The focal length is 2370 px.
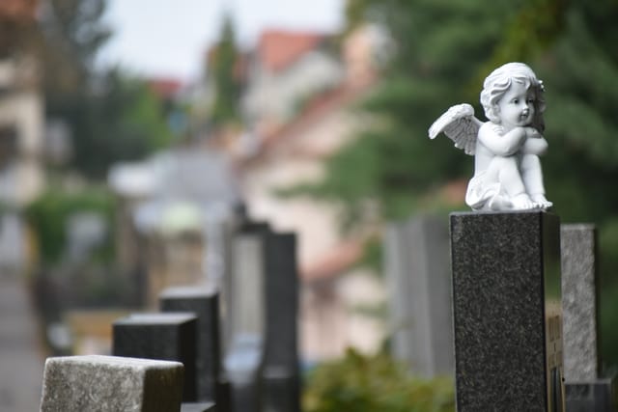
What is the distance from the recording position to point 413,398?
17249 mm

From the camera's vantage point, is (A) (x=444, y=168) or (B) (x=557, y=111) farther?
(A) (x=444, y=168)

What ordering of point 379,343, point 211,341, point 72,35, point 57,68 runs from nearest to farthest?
point 211,341, point 379,343, point 57,68, point 72,35

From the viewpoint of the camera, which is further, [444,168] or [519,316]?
[444,168]

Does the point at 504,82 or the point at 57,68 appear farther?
the point at 57,68

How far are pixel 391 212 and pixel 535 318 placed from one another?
30.8 meters

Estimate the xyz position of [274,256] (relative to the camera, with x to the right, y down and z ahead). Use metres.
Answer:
(-0.29, 0.42, 19.90)

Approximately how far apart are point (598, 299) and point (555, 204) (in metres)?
12.1

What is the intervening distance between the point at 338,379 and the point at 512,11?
19.0 ft

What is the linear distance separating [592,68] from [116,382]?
15.0 m

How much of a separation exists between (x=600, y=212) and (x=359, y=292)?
43.5 meters

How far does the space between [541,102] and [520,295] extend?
1284mm

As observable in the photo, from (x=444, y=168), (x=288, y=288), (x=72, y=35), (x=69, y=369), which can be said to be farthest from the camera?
(x=72, y=35)

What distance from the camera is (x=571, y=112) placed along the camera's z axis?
75.2 feet

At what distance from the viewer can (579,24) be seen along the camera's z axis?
22.5 m

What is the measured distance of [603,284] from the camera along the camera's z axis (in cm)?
2399

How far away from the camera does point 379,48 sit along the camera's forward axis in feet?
143

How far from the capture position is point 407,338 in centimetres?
2357

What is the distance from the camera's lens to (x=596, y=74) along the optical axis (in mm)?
22795

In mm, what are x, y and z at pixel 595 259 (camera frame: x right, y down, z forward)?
(1578, 293, 13048)

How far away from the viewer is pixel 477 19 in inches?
1291

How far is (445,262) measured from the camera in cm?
2126

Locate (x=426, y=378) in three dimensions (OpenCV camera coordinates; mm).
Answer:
(1001, 1474, 20193)
